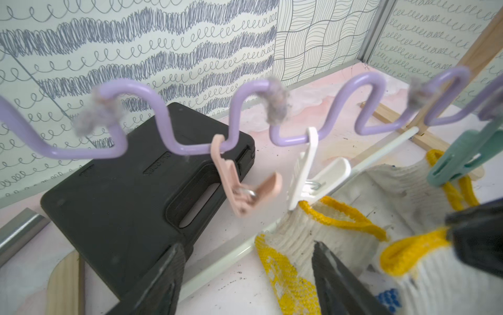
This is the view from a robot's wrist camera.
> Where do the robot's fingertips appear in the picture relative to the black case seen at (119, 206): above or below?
Below
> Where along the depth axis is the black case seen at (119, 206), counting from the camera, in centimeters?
About 20.8 centimetres
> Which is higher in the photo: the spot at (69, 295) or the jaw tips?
The jaw tips
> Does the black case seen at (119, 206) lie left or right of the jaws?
Left
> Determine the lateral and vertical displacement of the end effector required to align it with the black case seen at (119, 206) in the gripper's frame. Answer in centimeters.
Left: 15.1 centimetres, then down: 5.8 centimetres
